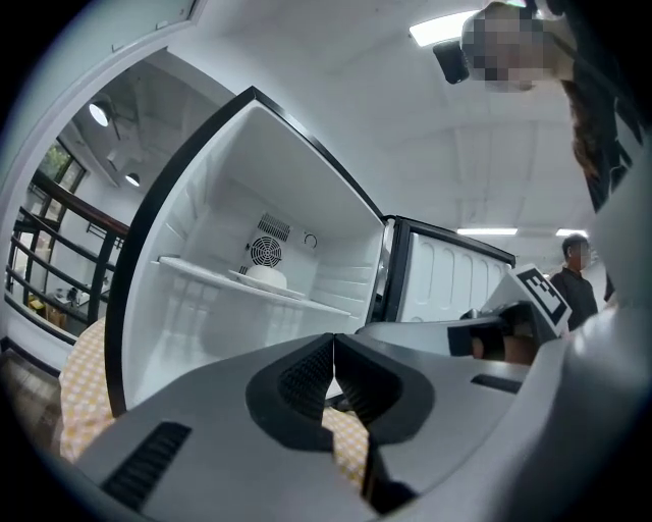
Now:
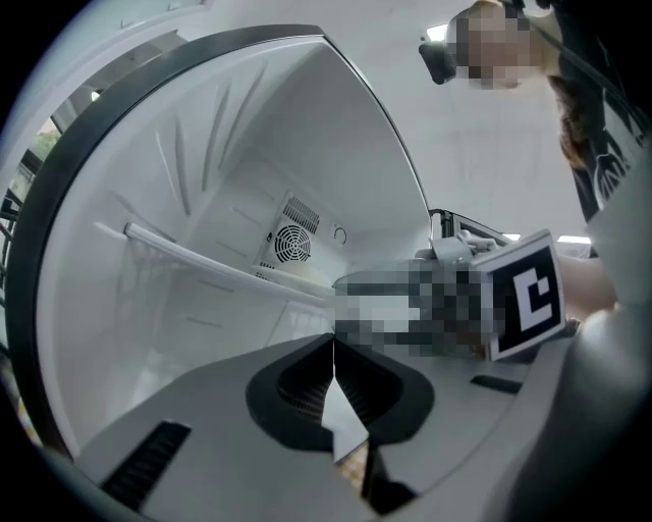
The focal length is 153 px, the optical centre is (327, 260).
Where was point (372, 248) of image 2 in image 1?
[336, 251]
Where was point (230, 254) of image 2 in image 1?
[218, 262]
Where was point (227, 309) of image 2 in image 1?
[217, 301]
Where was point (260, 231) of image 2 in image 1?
[239, 243]
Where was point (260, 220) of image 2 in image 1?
[239, 235]
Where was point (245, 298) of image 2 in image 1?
[230, 293]
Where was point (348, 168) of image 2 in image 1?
[302, 190]
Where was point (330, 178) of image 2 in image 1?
[292, 198]
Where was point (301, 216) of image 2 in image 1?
[273, 228]
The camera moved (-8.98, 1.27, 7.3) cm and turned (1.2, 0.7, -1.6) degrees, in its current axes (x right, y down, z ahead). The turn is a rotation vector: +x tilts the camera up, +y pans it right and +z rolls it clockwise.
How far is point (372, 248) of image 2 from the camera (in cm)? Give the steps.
In image 1: (336, 251)
Lens distortion: small
Without the rotation = (336, 251) rotated by (-1.2, -0.7, 1.6) degrees = (334, 254)
Shift in x = 334 − 372 = -38 px
Pixels from centre = 334 − 327 = 7 px
Depth = (focal length × move right − pixels from centre × move ahead) / shift = (153 × (-8.98) − 7 × 7.3) / (-38) = (-1373.94 − 51.1) / (-38) = -1425.04 / (-38) = 37.5 cm
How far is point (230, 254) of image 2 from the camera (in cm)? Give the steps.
In image 1: (218, 262)
Lens distortion: too large to triangulate
Depth ≈ 21.6 cm
